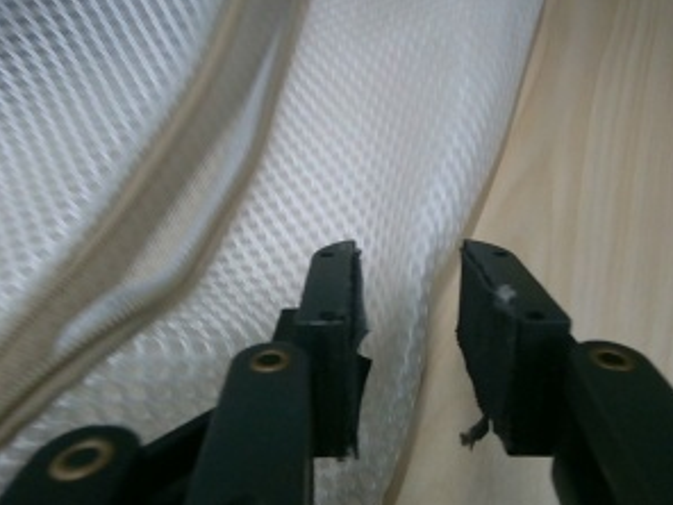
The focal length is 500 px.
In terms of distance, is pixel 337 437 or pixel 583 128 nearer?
pixel 337 437

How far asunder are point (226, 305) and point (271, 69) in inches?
2.98

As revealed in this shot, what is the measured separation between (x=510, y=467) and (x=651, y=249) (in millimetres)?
78

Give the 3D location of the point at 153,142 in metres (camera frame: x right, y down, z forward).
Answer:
(-0.047, -0.029, 0.131)

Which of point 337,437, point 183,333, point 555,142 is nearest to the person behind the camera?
point 337,437

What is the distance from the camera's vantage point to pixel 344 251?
0.318ft

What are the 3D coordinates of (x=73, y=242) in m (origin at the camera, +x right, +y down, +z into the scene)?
(-0.062, -0.002, 0.120)

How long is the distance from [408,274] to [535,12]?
4.62 inches

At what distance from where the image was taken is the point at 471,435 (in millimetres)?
114

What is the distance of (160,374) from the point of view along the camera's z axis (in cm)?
9.6

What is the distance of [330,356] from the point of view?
7.3 cm

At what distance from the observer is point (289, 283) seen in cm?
12.1

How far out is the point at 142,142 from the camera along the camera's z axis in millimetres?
131

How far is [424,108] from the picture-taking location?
0.487ft

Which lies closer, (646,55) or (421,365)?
(421,365)

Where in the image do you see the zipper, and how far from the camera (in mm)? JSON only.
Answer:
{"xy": [133, 239], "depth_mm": 126}

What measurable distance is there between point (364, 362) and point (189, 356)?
3.8 centimetres

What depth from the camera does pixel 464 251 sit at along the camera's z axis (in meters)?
0.10
